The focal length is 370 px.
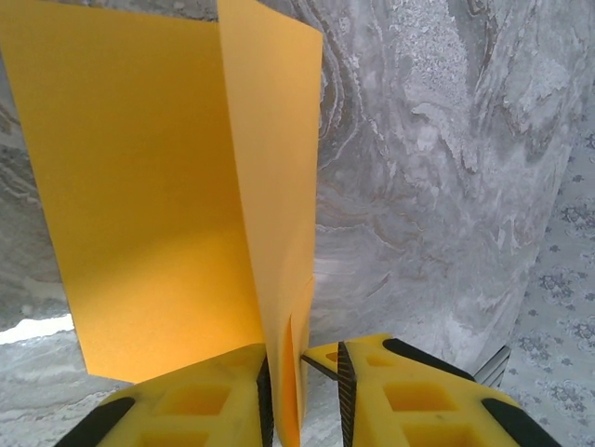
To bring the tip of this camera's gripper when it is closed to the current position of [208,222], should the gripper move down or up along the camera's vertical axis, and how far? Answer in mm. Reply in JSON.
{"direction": "up", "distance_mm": 36}

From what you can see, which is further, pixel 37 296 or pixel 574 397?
pixel 574 397

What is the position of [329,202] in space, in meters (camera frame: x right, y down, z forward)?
(0.013, -0.010, 0.168)

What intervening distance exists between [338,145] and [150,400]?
0.126 meters

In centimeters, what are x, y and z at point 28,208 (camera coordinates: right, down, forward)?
(-6.6, -0.4, 8.7)

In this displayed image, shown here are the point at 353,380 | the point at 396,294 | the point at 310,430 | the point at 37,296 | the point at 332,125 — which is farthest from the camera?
the point at 396,294

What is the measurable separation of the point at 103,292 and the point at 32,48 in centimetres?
6.4

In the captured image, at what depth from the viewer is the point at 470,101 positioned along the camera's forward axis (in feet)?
0.800

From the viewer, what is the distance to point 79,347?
0.105 meters

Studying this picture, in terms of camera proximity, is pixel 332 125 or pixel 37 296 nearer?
pixel 37 296

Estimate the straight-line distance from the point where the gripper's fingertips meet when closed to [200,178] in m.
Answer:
0.063

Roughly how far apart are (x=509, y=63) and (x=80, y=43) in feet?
0.963

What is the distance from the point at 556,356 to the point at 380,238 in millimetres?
574

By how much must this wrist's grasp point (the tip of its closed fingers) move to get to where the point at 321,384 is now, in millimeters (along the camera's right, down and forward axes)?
(10, 57, 116)

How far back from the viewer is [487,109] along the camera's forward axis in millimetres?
268

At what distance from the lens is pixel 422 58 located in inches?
7.44

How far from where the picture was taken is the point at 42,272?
9.3 cm

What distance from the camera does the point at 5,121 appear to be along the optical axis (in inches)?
3.14

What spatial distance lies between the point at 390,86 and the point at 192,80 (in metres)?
0.107

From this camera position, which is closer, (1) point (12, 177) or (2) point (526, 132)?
(1) point (12, 177)

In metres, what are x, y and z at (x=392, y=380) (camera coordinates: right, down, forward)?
(0.017, 0.030, 0.069)

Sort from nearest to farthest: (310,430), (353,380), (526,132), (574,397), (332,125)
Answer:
(353,380) → (332,125) → (310,430) → (526,132) → (574,397)

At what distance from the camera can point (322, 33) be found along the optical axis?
136mm

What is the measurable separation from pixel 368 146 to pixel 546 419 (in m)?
0.682

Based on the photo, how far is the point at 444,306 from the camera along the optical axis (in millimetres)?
324

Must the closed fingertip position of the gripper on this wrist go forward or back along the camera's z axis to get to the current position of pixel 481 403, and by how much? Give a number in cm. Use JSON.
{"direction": "back", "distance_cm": 3.3}

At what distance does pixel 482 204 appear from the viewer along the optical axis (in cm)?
31.8
